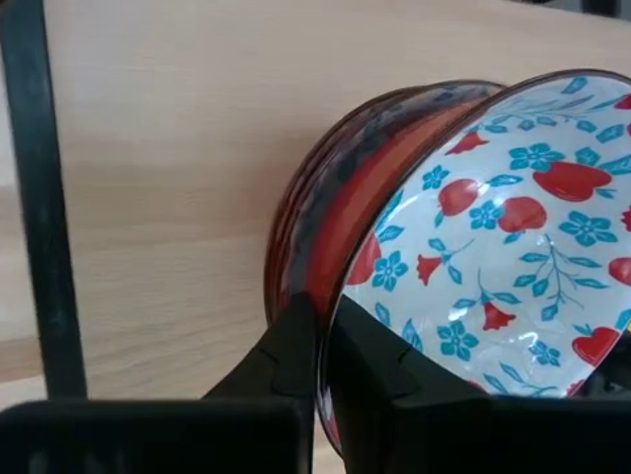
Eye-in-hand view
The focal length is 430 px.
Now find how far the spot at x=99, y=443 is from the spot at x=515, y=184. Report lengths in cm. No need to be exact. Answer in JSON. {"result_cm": 15}
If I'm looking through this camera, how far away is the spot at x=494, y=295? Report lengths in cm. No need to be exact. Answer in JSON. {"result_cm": 16}
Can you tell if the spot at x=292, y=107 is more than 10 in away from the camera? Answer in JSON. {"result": false}
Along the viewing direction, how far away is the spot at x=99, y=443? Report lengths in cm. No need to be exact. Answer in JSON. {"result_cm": 3}
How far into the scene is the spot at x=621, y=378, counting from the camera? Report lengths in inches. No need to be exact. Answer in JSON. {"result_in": 22}
